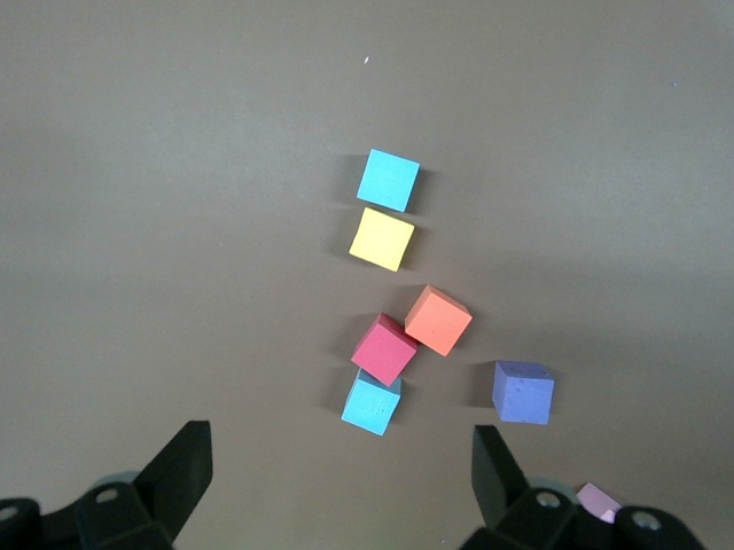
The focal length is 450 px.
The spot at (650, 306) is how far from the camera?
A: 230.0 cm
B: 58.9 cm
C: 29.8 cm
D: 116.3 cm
B
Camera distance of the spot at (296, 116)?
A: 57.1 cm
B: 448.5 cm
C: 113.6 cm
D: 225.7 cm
A
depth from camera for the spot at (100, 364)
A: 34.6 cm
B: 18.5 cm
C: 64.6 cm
C
